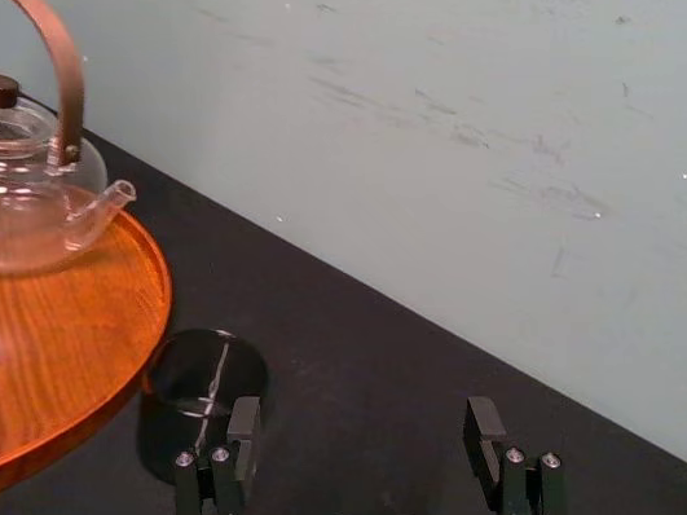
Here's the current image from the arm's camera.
Q1. Tell me how far into the scene the surface at x=263, y=325 sits, measured from the camera.
A) 0.116 meters
B) 0.403 meters
C) 0.216 meters
A1. B

Q2. What depth does the camera see the surface at x=42, y=507 at?
A) 0.347 meters
B) 0.241 meters
C) 0.168 meters
D) 0.117 meters
A2. B

Q3. Please report the distance between the lens and the surface at x=595, y=45.
A) 1.102 meters
B) 0.626 meters
C) 0.355 meters
A3. C

Q4. Estimate depth: the surface at x=652, y=54.
A) 0.343 meters
B) 1.419 meters
C) 2.887 meters
D) 0.697 meters
A4. A

Q5. Estimate the camera's range to the surface at x=357, y=342.
A) 0.421 meters
B) 0.139 meters
C) 0.291 meters
D) 0.201 meters
A5. A

Q6. Can you tell how far the surface at x=236, y=368 is from the camera?
A) 0.030 meters
B) 0.066 meters
C) 0.306 meters
D) 0.142 meters
A6. C

